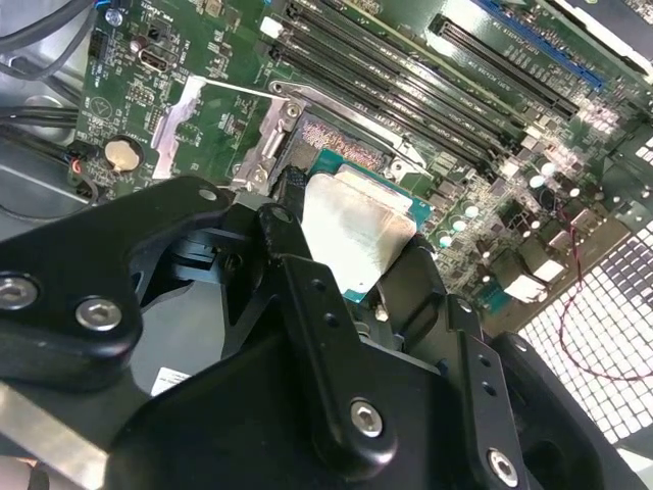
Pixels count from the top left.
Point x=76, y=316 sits 5.8 cm from the camera.
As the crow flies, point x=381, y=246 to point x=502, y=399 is 7.3 cm.
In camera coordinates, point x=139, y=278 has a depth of 8.5 cm.
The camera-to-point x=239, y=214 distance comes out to 11.2 cm.
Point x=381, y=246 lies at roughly 14.7 cm from the camera.
